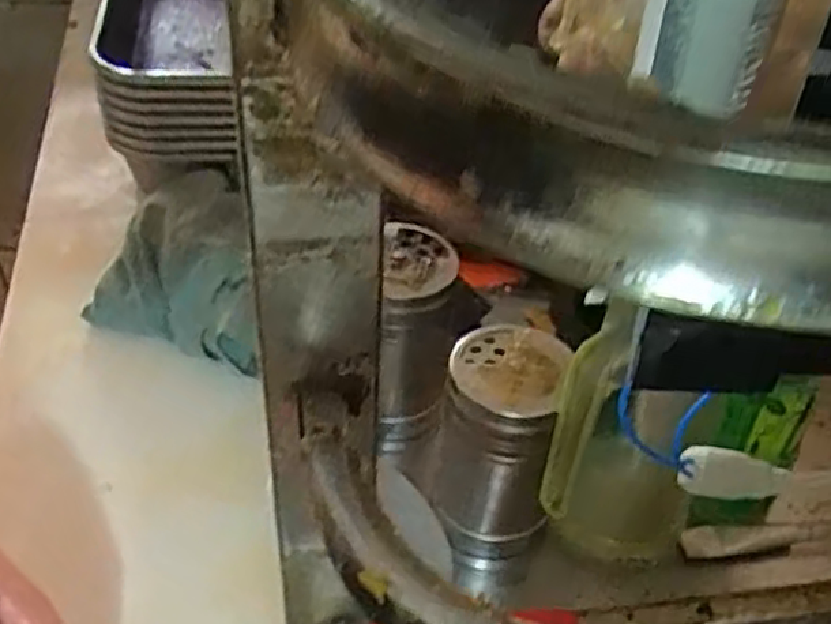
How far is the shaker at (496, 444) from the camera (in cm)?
44.6
